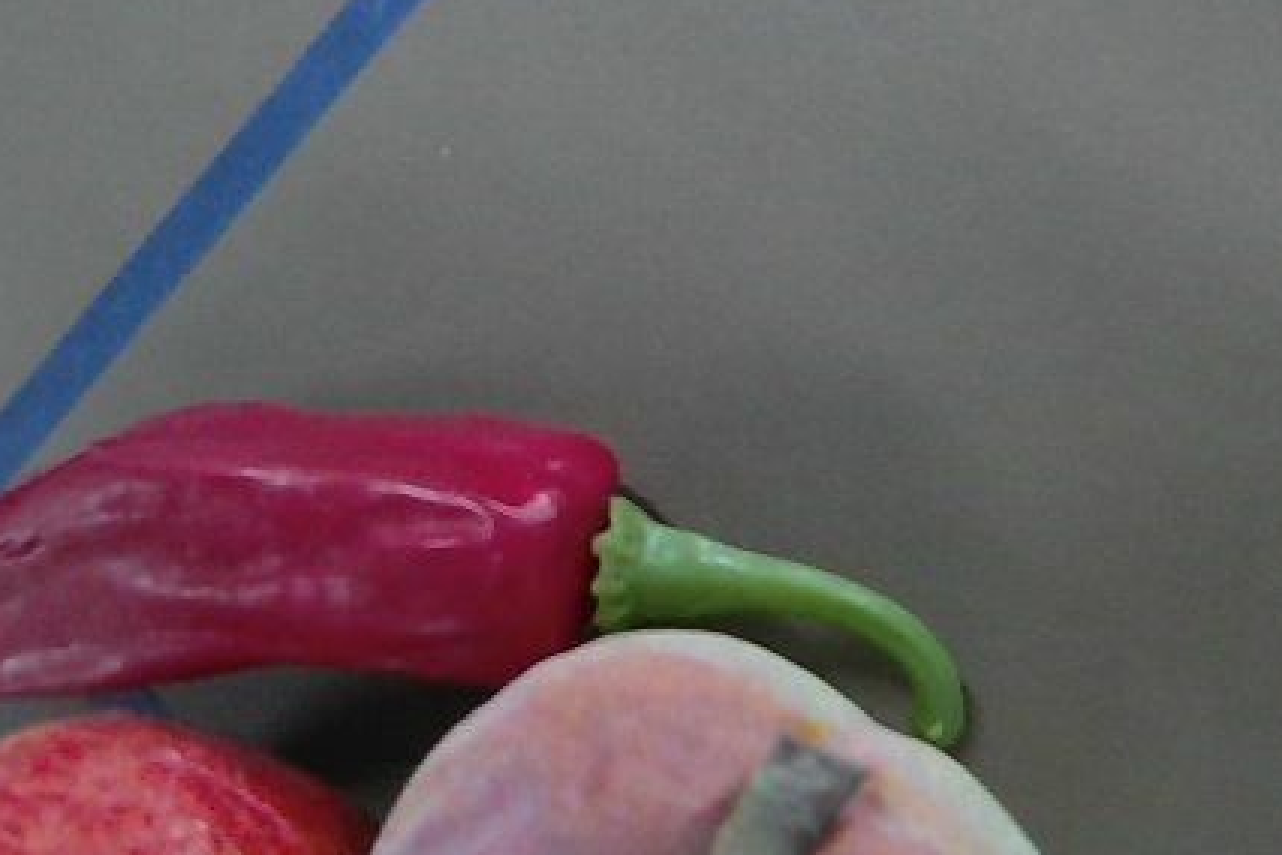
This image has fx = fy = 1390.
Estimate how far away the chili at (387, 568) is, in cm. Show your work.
Actual size ≈ 3.3 cm
Edge pixels: (383, 670), (394, 418)
Apparent size = √((394 − 383)² + (670 − 418)²) = 252 px
Depth = focal length × actual size ÷ apparent size = 1390 × 3.3 ÷ 252 = 18.2 cm
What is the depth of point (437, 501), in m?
0.174
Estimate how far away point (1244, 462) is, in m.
0.180
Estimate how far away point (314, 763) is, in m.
0.214
